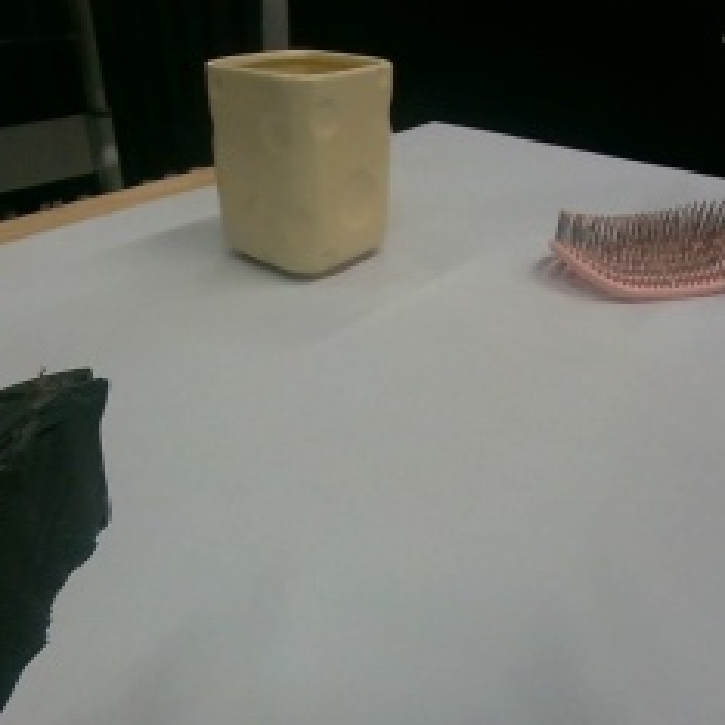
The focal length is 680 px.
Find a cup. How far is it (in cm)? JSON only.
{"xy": [295, 100], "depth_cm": 33.0}
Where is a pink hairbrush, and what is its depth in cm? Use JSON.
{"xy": [664, 255], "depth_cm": 39.4}
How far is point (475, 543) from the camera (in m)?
0.22
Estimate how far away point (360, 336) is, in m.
0.34
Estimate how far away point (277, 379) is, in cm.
30.2
